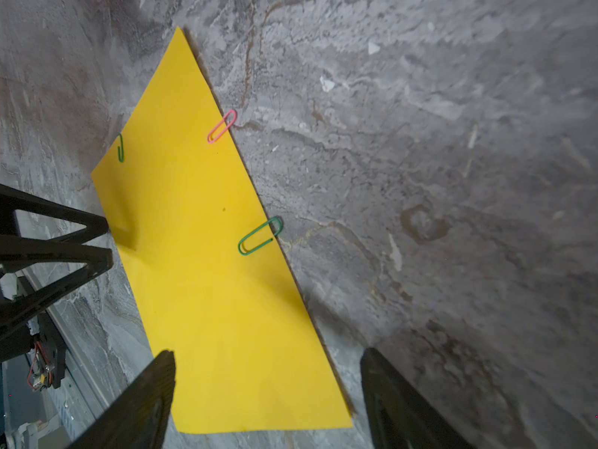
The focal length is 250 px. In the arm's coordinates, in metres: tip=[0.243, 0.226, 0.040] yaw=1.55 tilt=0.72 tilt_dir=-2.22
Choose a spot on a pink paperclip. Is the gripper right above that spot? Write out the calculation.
Pink paperclip: at (221, 126)
Going straight down, the gripper lands at: (306, 333)
Error right in the image: about -0.053 m
Error up in the image: about 0.097 m
Image right, in the arm's axes = (cos(yaw), sin(yaw)) = (cos(1.55), sin(1.55)) = (0.021, 1.000)
Image up, in the arm's axes = (-sin(yaw), cos(yaw)) = (-1.000, 0.021)
Move = error right * image right + error up * image up = -0.053 * (0.021, 1.000) + 0.097 * (-1.000, 0.021) = (-0.098, -0.051) m
Goal = tip + move = (0.243, 0.226) + (-0.098, -0.051) = (0.145, 0.175) m
Length of the move = sqrt((-0.098)^2 + (-0.051)^2) = 0.110 m
Lined up (within 0.02 m)? 0.110 >= 0.02, so no
